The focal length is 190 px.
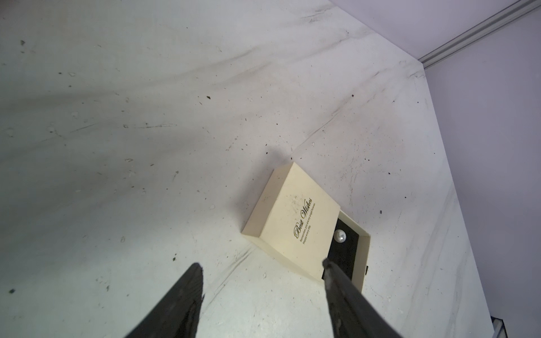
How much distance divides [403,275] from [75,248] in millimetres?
421

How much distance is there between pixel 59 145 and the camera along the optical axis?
13.2 cm

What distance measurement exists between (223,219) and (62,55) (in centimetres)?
17.3

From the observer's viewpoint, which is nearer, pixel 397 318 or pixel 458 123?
pixel 397 318

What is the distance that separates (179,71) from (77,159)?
0.110m

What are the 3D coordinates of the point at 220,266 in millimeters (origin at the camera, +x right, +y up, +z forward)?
(-42, -84, 171)

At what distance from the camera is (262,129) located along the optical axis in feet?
0.740

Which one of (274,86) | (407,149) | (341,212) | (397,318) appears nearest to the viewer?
(341,212)

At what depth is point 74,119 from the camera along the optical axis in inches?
5.48

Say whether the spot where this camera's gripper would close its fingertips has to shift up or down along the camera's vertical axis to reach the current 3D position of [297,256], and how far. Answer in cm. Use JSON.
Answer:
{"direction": "down", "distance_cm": 2.6}

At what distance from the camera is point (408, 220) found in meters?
0.363

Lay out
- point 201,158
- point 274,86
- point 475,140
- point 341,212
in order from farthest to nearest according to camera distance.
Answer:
point 475,140 → point 274,86 → point 341,212 → point 201,158

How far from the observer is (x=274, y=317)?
187 millimetres

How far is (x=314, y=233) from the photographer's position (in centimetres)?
18.7

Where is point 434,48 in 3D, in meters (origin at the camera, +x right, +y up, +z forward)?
(0.527, 0.346, 0.593)

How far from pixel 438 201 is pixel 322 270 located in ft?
1.487

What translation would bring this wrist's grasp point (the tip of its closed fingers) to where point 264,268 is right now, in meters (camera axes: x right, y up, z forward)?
(-0.002, -0.046, 0.097)

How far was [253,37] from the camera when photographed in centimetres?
24.7

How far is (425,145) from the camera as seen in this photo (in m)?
0.478

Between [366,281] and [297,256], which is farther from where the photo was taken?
[366,281]

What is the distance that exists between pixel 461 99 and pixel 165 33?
2.594 ft

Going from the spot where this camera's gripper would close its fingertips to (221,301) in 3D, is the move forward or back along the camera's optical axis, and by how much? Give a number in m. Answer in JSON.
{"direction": "forward", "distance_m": 0.071}

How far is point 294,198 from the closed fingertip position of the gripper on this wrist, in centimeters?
9.5

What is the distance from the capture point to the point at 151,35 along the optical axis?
0.180 metres

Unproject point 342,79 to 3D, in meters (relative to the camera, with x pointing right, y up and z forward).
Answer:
(0.136, 0.147, 0.340)

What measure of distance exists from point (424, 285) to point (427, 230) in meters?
0.104

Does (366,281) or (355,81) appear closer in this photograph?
(366,281)
